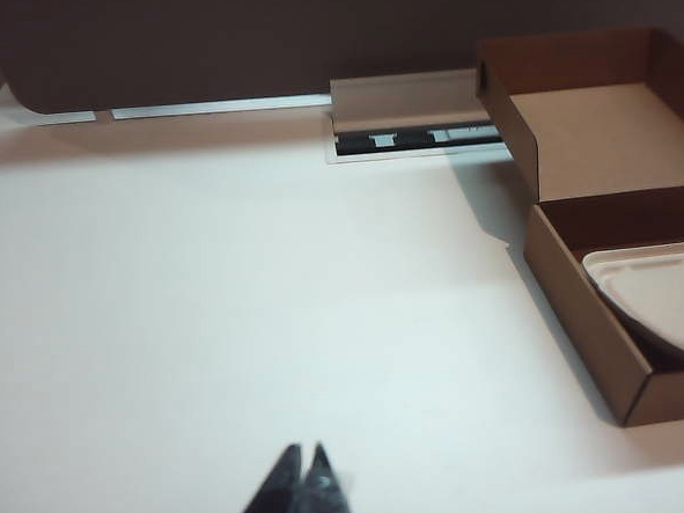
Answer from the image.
<question>distance from camera to the spot at pixel (504, 268)? [centimeters] Digits only.</question>
<answer>49.1</answer>
<question>does the spot at pixel (234, 449) sit closer to the lens than the spot at pixel (14, 153) does</question>
<answer>yes</answer>
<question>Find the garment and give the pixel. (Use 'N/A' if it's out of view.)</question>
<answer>N/A</answer>
